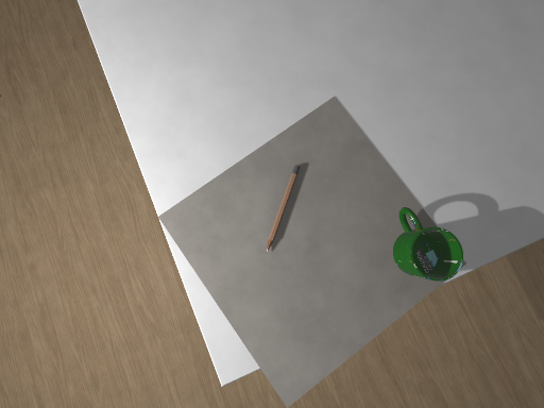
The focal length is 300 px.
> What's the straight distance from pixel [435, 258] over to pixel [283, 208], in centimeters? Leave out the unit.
25.3
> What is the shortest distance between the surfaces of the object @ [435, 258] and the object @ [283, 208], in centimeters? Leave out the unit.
16.7
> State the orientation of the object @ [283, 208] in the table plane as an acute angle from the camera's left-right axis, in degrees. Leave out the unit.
70
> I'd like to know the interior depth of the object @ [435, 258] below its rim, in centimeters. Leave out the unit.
5.6
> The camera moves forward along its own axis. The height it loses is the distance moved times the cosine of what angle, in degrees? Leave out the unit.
8
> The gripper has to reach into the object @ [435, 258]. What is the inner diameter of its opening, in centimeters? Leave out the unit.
6.9
